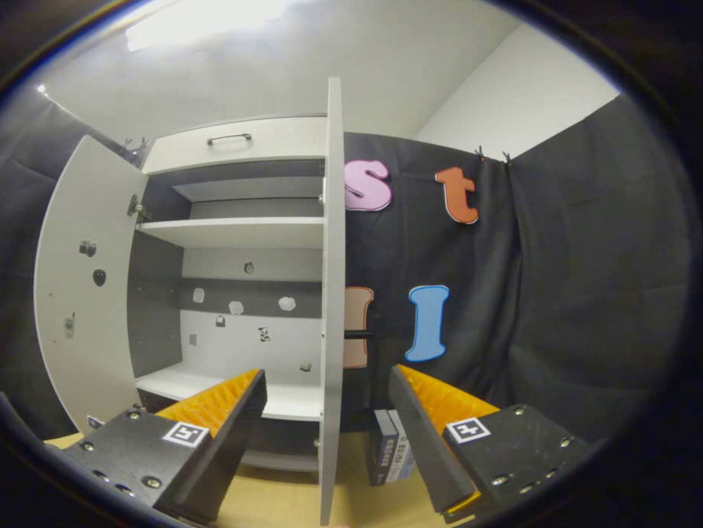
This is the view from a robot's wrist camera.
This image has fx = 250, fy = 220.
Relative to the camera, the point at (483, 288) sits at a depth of 781 millimetres.
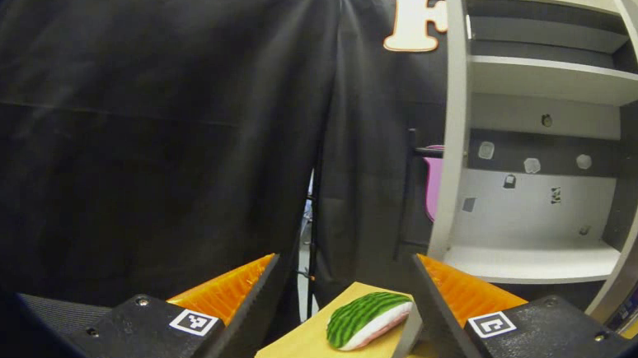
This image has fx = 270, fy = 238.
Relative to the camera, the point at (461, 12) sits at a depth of 150 millimetres.
